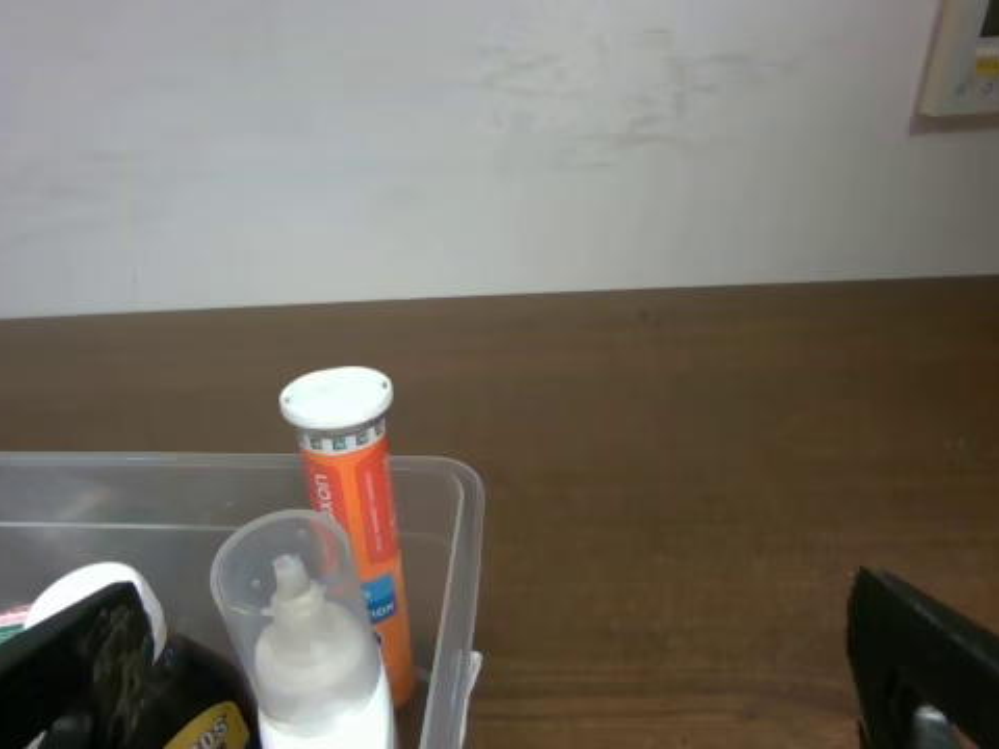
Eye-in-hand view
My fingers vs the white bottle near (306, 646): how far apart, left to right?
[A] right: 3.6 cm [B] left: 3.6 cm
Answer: [B] left: 3.6 cm
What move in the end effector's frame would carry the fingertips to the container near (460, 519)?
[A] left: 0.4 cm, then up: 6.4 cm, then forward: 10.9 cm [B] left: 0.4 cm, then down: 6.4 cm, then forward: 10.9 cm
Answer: [B] left: 0.4 cm, then down: 6.4 cm, then forward: 10.9 cm
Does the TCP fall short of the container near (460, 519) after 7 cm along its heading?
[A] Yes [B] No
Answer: [A] Yes
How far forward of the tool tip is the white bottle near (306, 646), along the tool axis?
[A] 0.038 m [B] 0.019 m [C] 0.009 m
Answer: [A] 0.038 m
